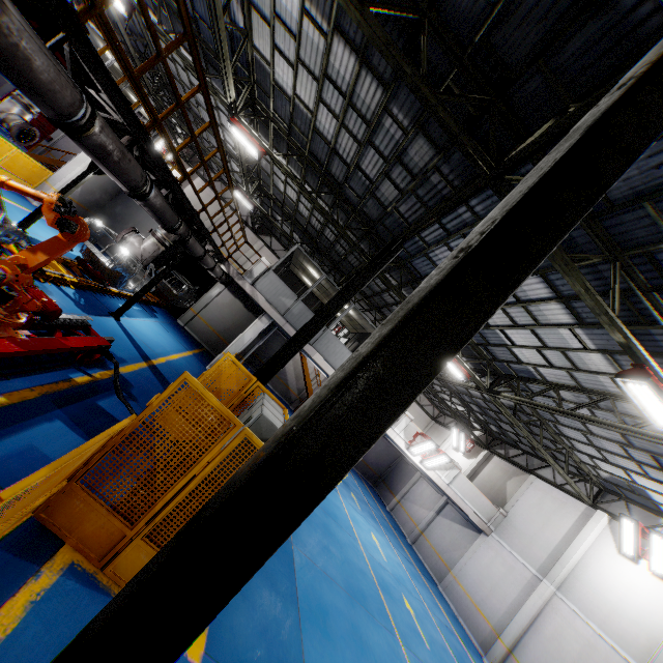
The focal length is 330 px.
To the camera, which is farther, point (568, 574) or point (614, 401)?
point (568, 574)

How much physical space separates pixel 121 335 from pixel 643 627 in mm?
19825

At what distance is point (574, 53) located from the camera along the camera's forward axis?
478 cm

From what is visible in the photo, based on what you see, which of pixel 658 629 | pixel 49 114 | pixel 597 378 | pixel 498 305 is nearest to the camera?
pixel 498 305

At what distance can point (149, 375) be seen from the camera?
31.0ft

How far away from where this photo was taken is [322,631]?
6316 millimetres

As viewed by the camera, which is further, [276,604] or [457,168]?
[457,168]

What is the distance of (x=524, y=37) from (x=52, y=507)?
29.6 ft

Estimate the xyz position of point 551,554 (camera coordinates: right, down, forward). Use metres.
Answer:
(9.96, 10.10, 14.99)

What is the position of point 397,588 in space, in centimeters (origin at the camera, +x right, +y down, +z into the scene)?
(238, 932, 1200)

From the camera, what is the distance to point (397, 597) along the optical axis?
1128cm

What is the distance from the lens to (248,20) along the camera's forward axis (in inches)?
370

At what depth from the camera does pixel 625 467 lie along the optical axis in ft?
41.6

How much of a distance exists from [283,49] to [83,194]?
42.3ft

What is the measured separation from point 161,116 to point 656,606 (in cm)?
2013

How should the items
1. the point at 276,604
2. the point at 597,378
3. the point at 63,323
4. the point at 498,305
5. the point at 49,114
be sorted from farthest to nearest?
the point at 597,378, the point at 63,323, the point at 276,604, the point at 49,114, the point at 498,305

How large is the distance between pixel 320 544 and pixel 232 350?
9.12 metres

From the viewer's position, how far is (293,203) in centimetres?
1820

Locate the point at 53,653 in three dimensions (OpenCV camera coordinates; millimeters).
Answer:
(-2432, 2812, 2898)

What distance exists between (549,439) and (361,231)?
1351 cm

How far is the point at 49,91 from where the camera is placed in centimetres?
338

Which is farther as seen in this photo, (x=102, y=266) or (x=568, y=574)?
(x=568, y=574)

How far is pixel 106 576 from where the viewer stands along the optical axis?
3816 mm
